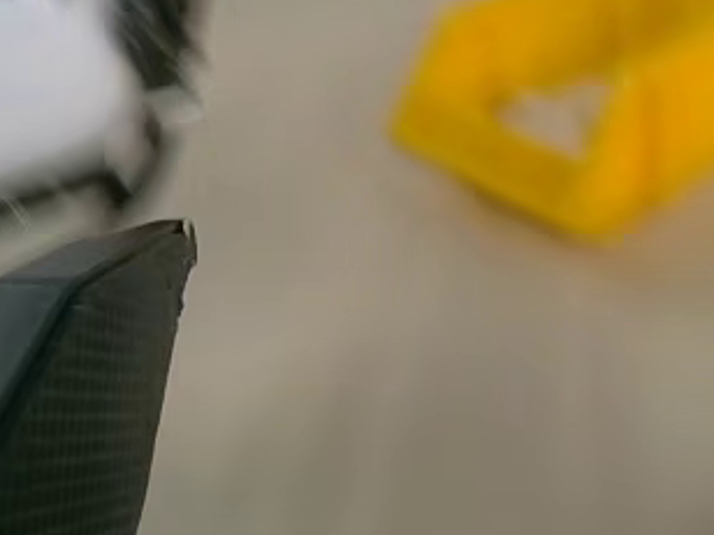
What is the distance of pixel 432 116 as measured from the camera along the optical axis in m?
0.40

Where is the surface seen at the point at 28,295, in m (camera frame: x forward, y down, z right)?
(0.077, 0.002, -0.026)

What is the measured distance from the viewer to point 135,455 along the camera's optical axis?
8.8cm

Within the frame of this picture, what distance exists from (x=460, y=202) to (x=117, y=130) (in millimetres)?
313

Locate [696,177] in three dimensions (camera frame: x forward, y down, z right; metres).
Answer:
(0.419, -0.043, 0.161)

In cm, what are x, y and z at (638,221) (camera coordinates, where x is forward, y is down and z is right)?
(39.8, -2.1, 12.6)

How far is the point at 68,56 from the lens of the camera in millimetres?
136

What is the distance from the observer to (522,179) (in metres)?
0.37

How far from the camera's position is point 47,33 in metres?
0.13

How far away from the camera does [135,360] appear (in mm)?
88

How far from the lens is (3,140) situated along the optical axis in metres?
0.14

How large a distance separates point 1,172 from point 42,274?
0.06m

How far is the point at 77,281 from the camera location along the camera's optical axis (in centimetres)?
7.8

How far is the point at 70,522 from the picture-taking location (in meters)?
0.07

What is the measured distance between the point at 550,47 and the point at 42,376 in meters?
0.42
